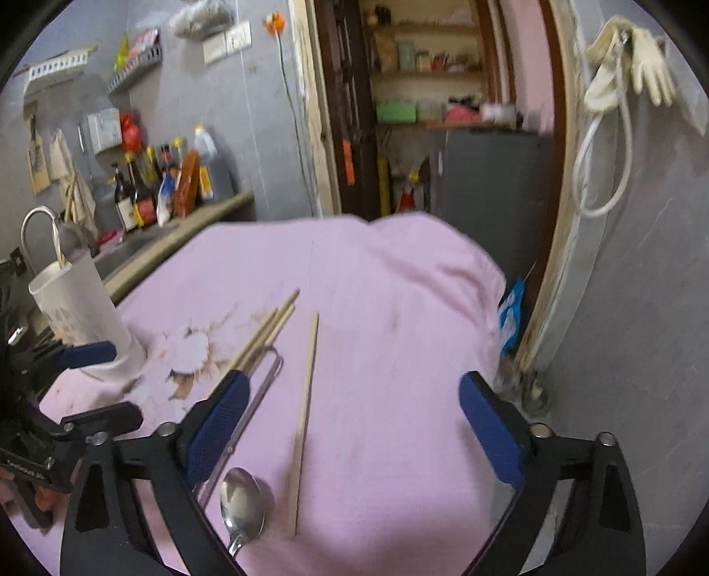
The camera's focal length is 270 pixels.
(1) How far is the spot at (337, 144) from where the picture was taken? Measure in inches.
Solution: 28.5
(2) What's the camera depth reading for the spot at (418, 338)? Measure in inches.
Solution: 8.2
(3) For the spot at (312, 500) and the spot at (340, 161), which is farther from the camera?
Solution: spot at (340, 161)
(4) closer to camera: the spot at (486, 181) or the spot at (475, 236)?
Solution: spot at (486, 181)
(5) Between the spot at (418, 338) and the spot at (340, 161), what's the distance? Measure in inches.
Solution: 28.1
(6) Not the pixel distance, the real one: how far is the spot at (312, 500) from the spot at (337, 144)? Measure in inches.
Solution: 32.6
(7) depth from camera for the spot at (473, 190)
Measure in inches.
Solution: 36.7
